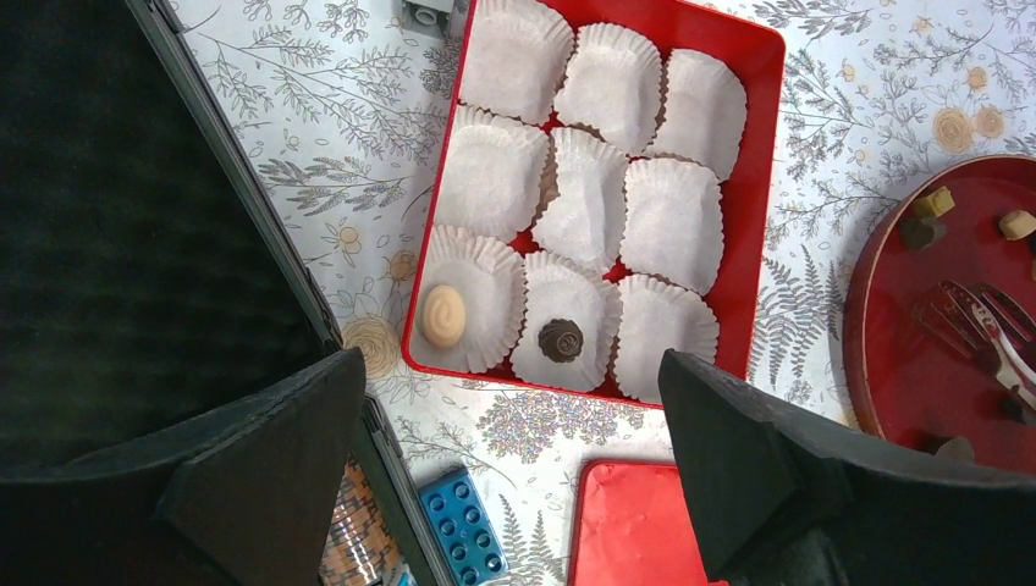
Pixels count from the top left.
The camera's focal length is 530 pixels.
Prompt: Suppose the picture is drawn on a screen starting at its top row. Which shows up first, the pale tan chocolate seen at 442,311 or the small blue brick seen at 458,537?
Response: the pale tan chocolate

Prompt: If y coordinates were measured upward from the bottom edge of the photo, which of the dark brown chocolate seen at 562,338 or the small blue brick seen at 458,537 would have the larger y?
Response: the dark brown chocolate

